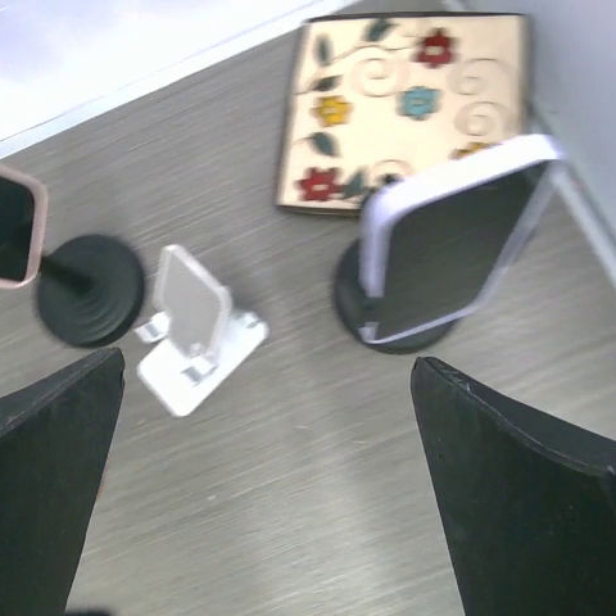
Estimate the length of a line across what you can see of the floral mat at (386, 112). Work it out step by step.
True size ≈ 20.6 cm
Edges: (288, 112), (522, 112)
Size in the image = 522 − 288 = 234 px
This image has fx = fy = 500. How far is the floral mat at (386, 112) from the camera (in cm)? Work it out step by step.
Distance = focal length × true size / size in the image = 500 × 20.6 / 234 = 44.0 cm
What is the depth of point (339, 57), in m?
0.48
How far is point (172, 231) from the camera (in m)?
0.48
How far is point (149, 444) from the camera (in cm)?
43.5
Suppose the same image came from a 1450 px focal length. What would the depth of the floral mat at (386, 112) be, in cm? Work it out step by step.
Distance = focal length × true size / size in the image = 1450 × 20.6 / 234 = 127.6 cm
